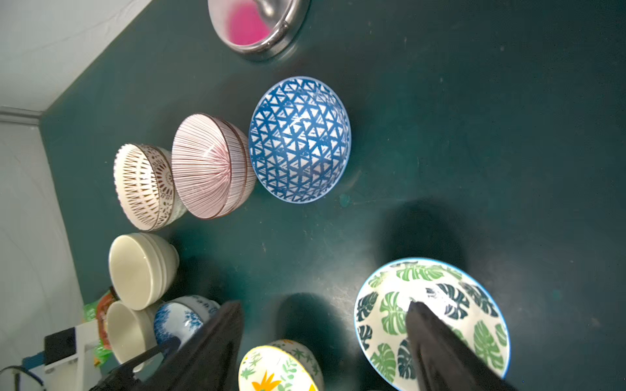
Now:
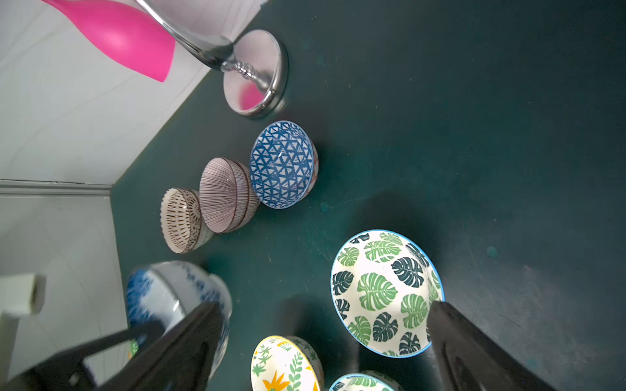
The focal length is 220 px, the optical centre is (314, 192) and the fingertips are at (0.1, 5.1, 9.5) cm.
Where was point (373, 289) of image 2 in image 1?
[397, 309]
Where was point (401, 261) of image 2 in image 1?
[440, 287]
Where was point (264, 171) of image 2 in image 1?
[268, 143]
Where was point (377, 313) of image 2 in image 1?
[400, 338]
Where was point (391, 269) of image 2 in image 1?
[425, 293]
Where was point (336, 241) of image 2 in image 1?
[355, 245]
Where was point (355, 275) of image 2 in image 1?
[379, 294]
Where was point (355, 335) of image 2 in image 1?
[378, 368]
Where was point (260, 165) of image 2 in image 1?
[263, 133]
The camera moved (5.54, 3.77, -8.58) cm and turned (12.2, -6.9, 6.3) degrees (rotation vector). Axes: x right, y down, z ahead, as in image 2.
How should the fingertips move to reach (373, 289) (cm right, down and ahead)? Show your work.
Match in image 1: (397, 309)
Lens distortion: small
Without the rotation = (397, 309) rotated by (-12.2, 6.9, -6.3) degrees = (464, 374)
Parallax in x = 464 - 373 = 91 px
Pixels from centre = 464 - 314 = 150 px
Depth = (focal length * move right - pixels from centre * move ahead) / parallax = (220 * 5.54 - 150 * (-8.58)) / 91 = (1218.8 - (-1287)) / 91 = 2505.8 / 91 = 27.5 cm
Right of the camera ≈ 7.4 cm
Down from the camera ≈ 11.3 cm
Offset = (right, down, depth) - fingertips = (7.4, 11.3, 27.5) - (0.1, 5.1, 9.5) = (7.3, 6.2, 18.0) cm
Would closing now pinch that exact spot? no
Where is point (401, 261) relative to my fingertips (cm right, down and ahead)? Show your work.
Match in image 1: (440, 287)
Lens distortion: small
Without the rotation = (440, 287) rotated by (-12.2, 6.9, -6.3) degrees = (513, 341)
Parallax in x = 513 - 401 = 112 px
Pixels from centre = 513 - 314 = 199 px
Depth = (focal length * move right - pixels from centre * move ahead) / parallax = (220 * 5.54 - 199 * (-8.58)) / 112 = (1218.8 - (-1707.42)) / 112 = 2926.22 / 112 = 26.1 cm
Right of the camera ≈ 10.3 cm
Down from the camera ≈ 7.7 cm
Offset = (right, down, depth) - fingertips = (10.3, 7.7, 26.1) - (0.1, 5.1, 9.5) = (10.2, 2.6, 16.6) cm
Would closing now pinch that exact spot? no
